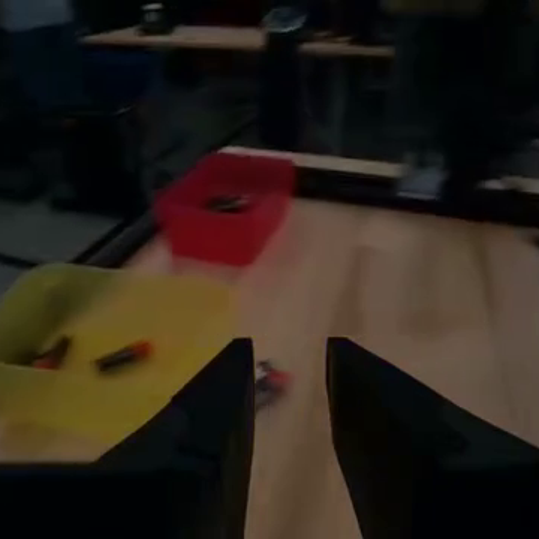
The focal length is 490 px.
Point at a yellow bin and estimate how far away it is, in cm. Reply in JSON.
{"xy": [105, 307], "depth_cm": 43.7}
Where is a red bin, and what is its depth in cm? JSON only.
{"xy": [211, 237], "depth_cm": 54.4}
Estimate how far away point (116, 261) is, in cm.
54.9
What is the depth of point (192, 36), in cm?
293.1
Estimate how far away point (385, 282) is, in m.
0.522
